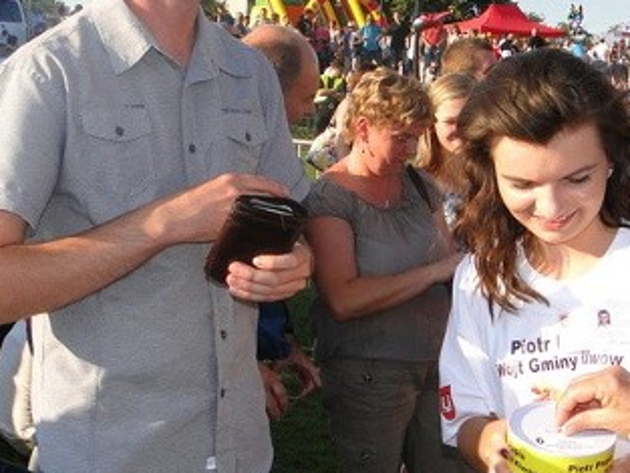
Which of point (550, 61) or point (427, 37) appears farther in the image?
point (427, 37)

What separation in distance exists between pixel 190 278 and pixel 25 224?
37 cm

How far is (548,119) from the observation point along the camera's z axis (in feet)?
6.75

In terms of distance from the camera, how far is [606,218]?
2.17m

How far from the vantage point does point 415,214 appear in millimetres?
3814

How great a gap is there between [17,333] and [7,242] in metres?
1.06

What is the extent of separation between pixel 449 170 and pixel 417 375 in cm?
97

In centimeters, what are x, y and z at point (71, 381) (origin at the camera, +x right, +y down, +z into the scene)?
(-51, 31, 213)

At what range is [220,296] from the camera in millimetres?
2218

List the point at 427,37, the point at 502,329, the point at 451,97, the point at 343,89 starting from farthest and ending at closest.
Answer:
the point at 427,37, the point at 343,89, the point at 451,97, the point at 502,329

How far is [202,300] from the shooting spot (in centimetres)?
221

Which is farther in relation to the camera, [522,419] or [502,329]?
[502,329]

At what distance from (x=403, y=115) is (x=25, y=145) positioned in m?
1.85

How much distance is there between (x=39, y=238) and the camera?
7.12ft

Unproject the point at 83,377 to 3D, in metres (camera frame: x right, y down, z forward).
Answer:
(-0.49, 0.30, 2.12)

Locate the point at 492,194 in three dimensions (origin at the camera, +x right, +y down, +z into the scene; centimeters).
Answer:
(41, -10, 230)

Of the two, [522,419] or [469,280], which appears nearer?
[522,419]

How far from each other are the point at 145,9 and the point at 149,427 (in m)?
0.91

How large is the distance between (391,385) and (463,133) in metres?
1.66

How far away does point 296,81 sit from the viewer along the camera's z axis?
447cm

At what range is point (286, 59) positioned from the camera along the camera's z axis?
445cm

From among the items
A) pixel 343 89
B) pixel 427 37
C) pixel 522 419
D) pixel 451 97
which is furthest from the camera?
pixel 427 37

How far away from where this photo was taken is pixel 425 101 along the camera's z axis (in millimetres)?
3687
